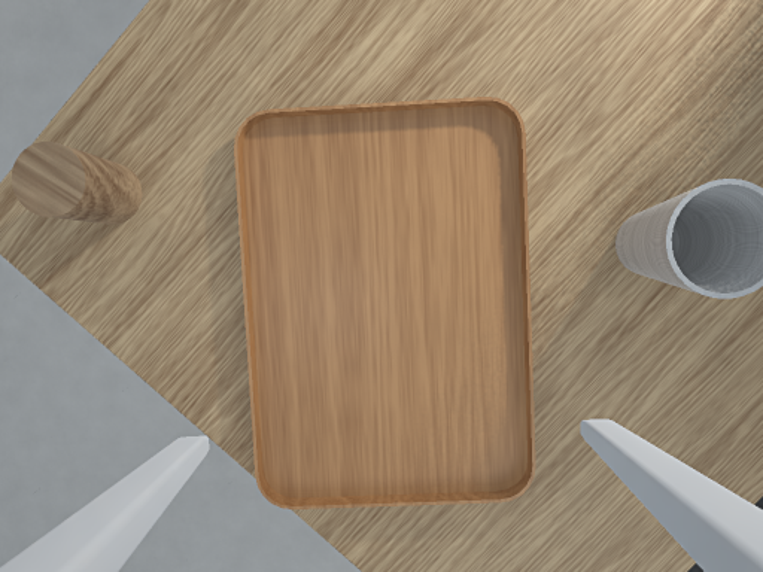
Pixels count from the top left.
For alignment with the cylinder, is a left correction of the hand required? (Y/N)
=> Y
How far is the cup laterally from where the fingertips are, in centimeters? Use signs: + is right.
=> 20.8
Of the tray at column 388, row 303 and the surface at column 157, row 84, which do my fingertips lie closer to?
=> tray
How far apart are the fingertips and the surface at column 754, row 413, in centimeters?
=> 36.7
Looking at the image, how far left or right of the fingertips is the surface at column 562, row 136, in centimeters? Positive means right.
=> 12.4
how far is the cylinder off the gripper line vertically in the hand cam
(in centimeters) Count down as positive.
=> -7.5
Along the direction of approach, how far does the cylinder lie ahead of the tips, in centimeters?
=> 18.8
